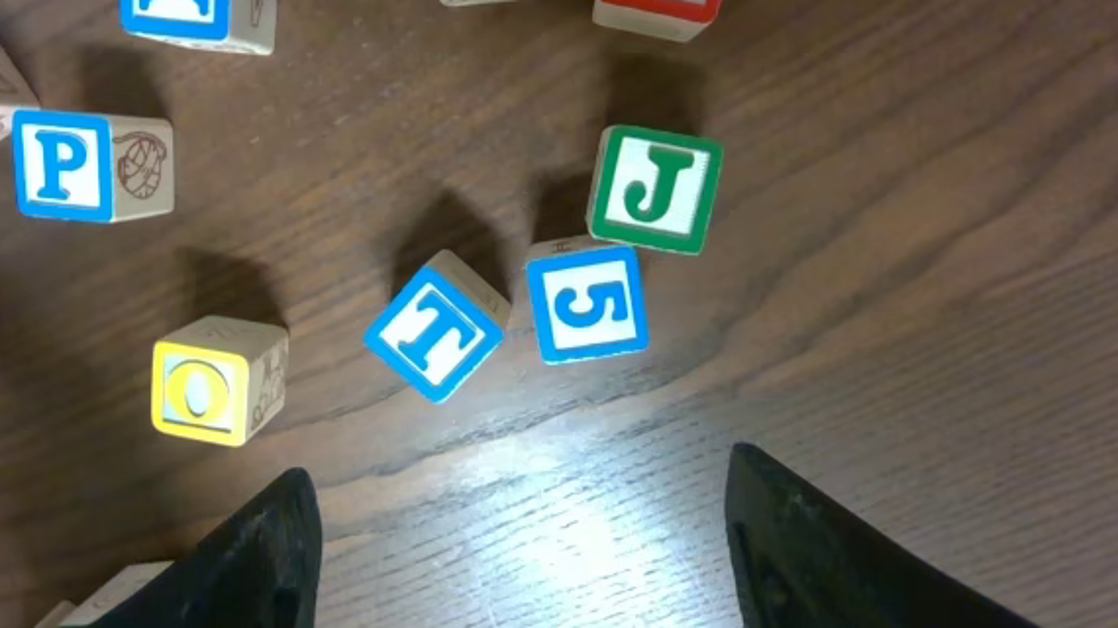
Question: If the green cube at pixel [656, 181] had been mistakenly moved to exactly where the yellow cube at pixel [220, 362] is, which way would it need to go back in the image, left or right?
Answer: right

Question: Suppose someone pokes the yellow cube at pixel [220, 362] so it slides left in the picture; does it go away from the centre or toward the centre of the frame?
Answer: away from the centre

